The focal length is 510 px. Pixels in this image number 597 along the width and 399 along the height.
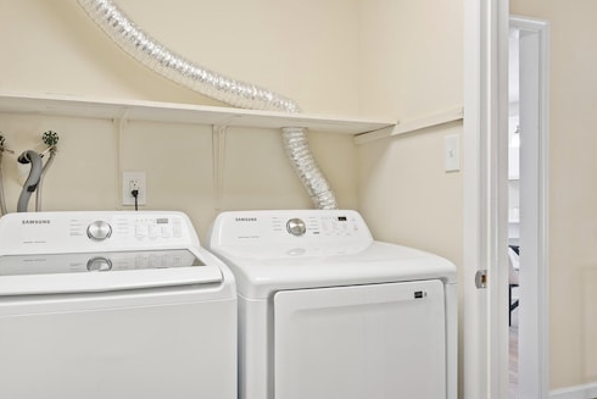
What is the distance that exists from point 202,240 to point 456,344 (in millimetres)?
1062

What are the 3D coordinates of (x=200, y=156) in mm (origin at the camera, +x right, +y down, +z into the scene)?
(-403, -176, 2100)

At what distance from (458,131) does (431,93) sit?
0.22 m

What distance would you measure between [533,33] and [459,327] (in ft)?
6.01

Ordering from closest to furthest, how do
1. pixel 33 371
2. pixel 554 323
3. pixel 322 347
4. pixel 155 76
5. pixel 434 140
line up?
pixel 33 371, pixel 322 347, pixel 434 140, pixel 155 76, pixel 554 323

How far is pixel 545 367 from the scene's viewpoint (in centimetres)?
266

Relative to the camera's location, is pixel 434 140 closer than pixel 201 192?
Yes

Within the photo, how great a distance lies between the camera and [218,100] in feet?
6.54

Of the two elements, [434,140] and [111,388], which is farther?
[434,140]

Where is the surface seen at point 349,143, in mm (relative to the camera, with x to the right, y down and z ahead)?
(234, -259, 2339)

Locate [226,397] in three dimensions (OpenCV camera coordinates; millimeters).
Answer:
(-184, 501, 1300)

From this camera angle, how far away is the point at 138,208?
2.00 m

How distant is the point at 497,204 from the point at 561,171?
145 cm

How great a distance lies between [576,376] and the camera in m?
2.75

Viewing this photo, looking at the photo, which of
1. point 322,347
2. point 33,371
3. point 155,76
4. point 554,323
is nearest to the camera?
point 33,371

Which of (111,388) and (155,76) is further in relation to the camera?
(155,76)

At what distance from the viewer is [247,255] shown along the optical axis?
1656 millimetres

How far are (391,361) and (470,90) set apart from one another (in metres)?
0.84

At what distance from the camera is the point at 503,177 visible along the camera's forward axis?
1536 mm

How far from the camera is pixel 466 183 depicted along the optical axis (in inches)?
60.9

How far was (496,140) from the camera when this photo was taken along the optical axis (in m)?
1.51

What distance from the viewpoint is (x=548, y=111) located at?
8.73 ft

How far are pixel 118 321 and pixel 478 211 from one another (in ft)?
3.39
